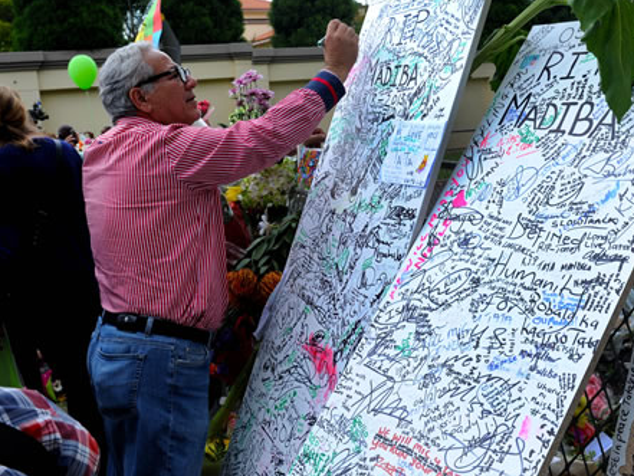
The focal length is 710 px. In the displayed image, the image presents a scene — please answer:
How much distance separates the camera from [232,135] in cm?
220

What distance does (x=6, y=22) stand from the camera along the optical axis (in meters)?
32.0

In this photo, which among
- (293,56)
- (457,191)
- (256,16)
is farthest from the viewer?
(256,16)

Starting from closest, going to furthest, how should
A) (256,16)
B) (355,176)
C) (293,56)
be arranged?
(355,176) < (293,56) < (256,16)

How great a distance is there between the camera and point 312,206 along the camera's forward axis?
268cm

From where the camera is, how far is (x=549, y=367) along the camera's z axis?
1.49 m

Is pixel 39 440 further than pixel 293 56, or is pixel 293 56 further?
pixel 293 56

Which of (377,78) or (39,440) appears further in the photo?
(377,78)

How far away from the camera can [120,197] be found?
7.56ft

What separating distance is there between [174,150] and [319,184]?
2.14ft

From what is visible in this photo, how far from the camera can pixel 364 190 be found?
2343mm

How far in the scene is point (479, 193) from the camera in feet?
6.21

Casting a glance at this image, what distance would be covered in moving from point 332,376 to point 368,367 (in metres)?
0.36

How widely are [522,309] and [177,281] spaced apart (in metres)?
1.12

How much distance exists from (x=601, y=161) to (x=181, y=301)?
4.30ft

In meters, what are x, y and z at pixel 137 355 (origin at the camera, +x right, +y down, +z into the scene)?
(-0.56, 0.37, 2.26)

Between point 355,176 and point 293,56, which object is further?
point 293,56

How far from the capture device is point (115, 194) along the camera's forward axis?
2.31 metres

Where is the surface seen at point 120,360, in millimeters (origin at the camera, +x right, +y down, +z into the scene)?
(-625, 387, 2282)

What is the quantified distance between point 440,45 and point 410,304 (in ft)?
2.76

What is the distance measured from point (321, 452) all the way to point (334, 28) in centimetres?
143

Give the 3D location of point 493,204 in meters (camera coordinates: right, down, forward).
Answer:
(0.46, -0.09, 1.83)

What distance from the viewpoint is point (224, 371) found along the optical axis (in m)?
3.15
